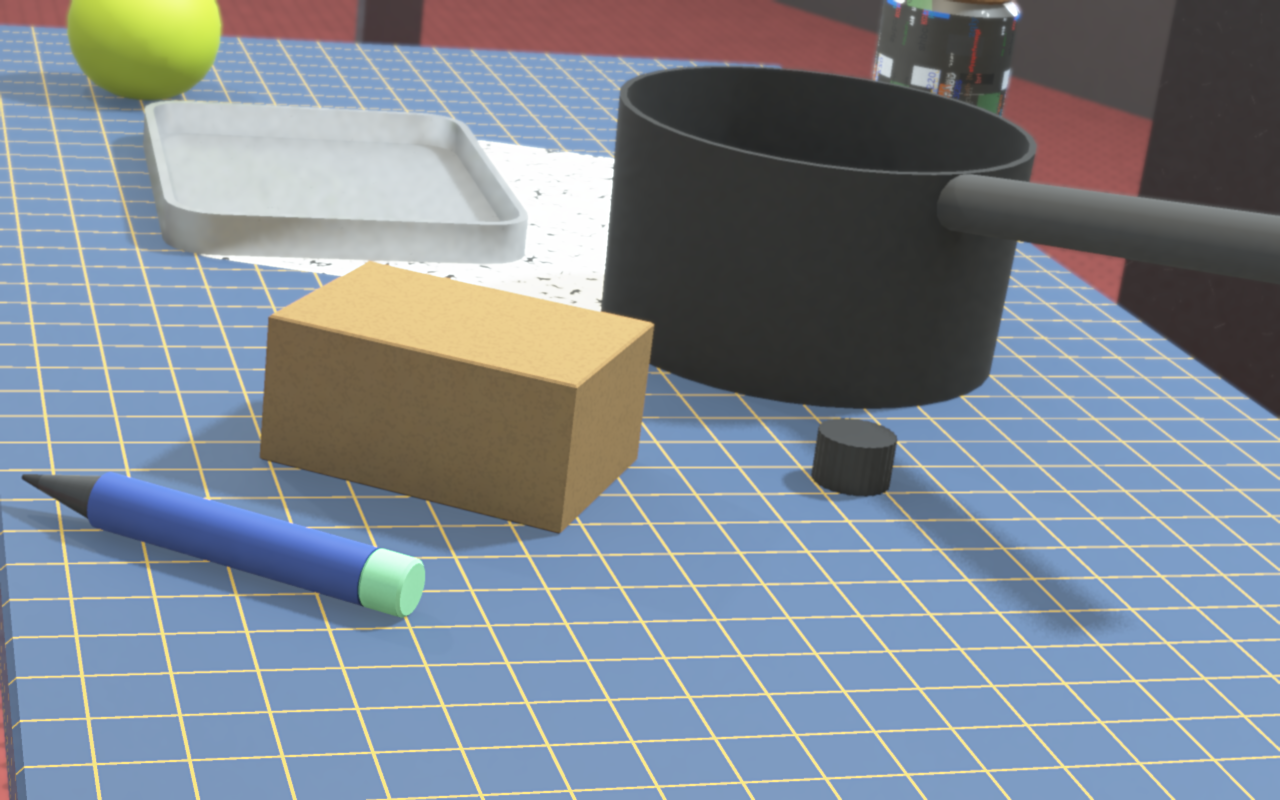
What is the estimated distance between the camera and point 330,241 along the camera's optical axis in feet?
3.258

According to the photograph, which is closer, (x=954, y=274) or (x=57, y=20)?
(x=954, y=274)

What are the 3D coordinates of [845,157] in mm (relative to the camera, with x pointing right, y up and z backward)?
(91, 107, -1024)

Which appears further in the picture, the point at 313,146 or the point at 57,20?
the point at 57,20

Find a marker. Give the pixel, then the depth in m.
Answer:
(242, 540), 0.689 m

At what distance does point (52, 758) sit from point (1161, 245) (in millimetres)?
405

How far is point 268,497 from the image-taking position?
0.753 metres

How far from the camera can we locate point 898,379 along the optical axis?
897 mm

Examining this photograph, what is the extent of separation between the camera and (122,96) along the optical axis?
47.40 inches

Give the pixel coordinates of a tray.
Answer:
(328, 182)

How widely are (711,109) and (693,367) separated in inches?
6.10

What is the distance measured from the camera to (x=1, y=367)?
0.834 m

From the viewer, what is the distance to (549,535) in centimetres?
75.0

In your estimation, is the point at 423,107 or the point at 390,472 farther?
the point at 423,107

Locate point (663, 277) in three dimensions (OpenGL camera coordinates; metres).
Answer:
(0.009, 0.048, -0.901)

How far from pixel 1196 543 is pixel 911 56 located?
354 mm

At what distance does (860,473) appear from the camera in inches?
31.86

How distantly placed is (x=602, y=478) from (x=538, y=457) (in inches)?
1.71

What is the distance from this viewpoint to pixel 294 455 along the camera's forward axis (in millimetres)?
776
